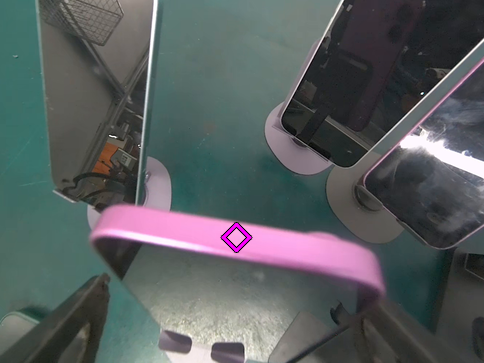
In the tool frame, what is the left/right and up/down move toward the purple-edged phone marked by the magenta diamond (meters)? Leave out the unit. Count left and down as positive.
[-0.003, -0.048]
